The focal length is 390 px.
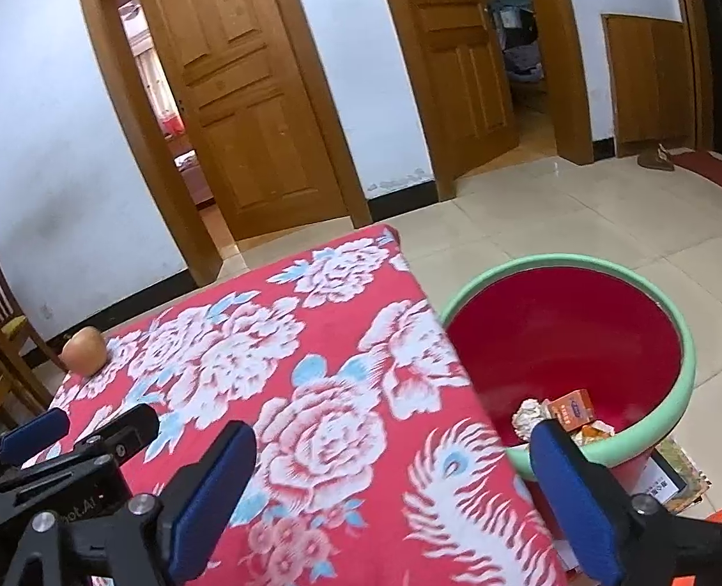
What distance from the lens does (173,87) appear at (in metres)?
1.86

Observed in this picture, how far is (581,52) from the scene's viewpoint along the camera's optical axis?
156.2cm

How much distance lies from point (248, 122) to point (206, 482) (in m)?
2.17

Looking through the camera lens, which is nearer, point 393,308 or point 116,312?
point 393,308

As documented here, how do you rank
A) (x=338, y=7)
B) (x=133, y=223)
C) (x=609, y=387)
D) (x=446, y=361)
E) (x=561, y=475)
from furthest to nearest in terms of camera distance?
(x=133, y=223) > (x=338, y=7) > (x=609, y=387) > (x=446, y=361) > (x=561, y=475)

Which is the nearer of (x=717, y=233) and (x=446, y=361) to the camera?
(x=446, y=361)

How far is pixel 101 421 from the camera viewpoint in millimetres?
362

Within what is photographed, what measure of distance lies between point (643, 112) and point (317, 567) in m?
2.62

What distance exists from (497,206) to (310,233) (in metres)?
0.98

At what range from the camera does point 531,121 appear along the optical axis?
277.4cm

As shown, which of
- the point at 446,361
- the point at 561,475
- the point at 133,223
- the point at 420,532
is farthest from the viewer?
the point at 133,223

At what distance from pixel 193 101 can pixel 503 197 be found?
177.2 centimetres

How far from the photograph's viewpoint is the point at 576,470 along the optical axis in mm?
78

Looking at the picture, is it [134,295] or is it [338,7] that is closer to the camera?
[338,7]

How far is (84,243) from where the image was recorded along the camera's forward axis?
177.7 cm

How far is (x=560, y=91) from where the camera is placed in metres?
1.82

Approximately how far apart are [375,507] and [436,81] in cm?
215.0

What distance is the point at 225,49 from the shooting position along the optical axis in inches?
66.77

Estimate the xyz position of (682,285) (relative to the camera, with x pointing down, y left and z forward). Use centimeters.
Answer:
(-4.6, -102.8, 95.1)

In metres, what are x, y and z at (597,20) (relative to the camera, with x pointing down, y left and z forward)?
(-1.522, -1.227, 1.455)

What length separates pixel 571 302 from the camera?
0.38 metres

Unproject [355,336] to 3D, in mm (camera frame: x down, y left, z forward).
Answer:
(39, 5, 349)

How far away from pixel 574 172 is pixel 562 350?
6.124 ft
